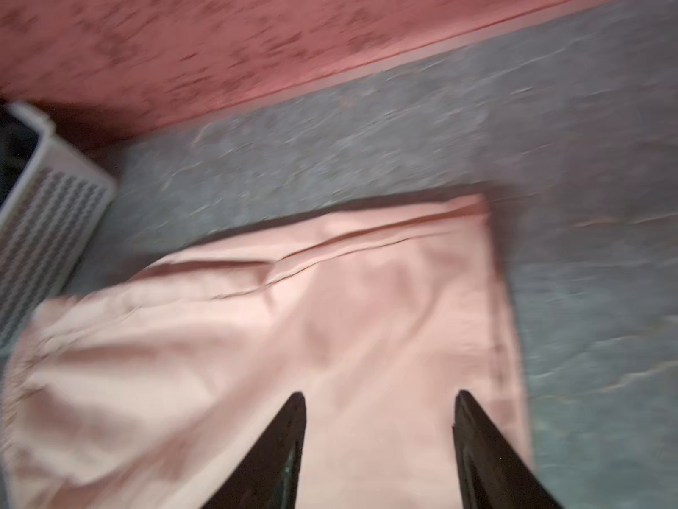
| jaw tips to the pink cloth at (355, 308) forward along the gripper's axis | 12.8 cm |
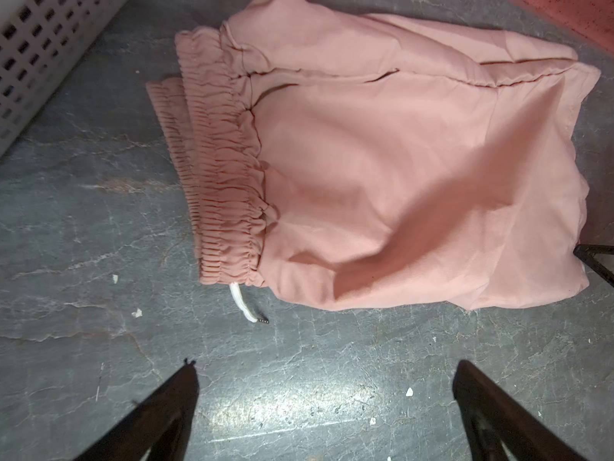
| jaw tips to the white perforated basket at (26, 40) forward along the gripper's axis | 9.5 cm |
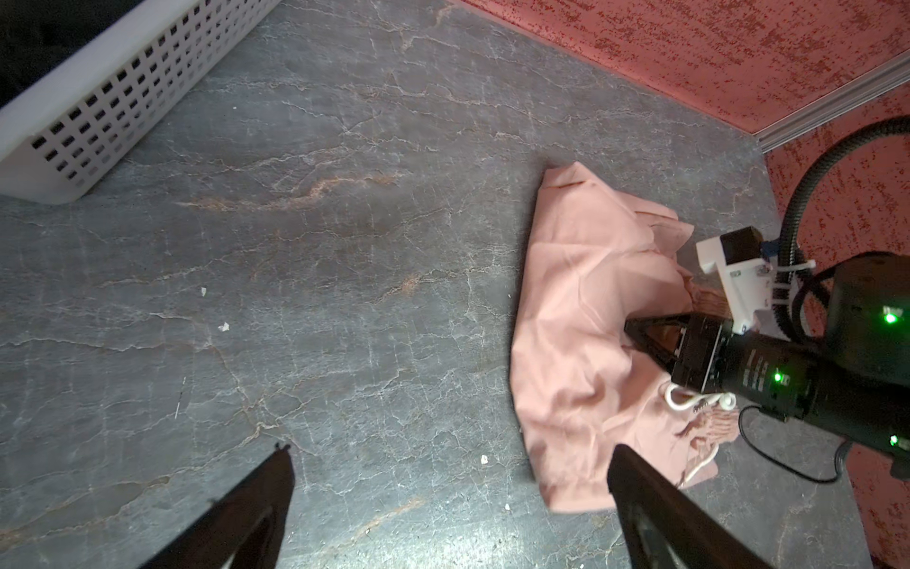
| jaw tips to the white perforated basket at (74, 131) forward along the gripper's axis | 13.0 cm |
